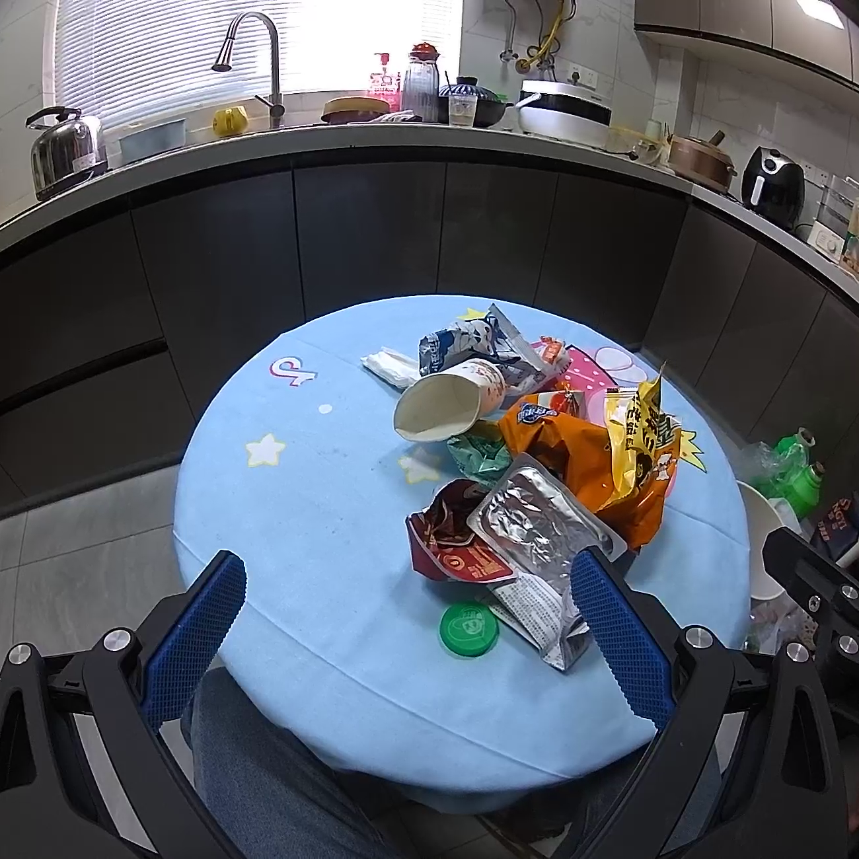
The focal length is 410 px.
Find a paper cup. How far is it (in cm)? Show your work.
Location: (442, 404)
Opposite edges: (436, 373), (461, 433)
Size in the image = sqrt((461 - 436)^2 + (433 - 373)^2) = 65 px
Actual size: about 4.7 cm
Depth = focal length * actual size / size in the image = 410 * 4.7 / 65 = 29.6 cm
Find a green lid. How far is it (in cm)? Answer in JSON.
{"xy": [468, 624], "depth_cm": 23.9}
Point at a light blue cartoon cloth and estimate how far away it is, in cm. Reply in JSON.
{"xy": [298, 475], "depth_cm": 32.6}
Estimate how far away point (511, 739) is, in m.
0.190
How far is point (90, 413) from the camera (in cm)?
78.9
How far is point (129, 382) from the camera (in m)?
0.794
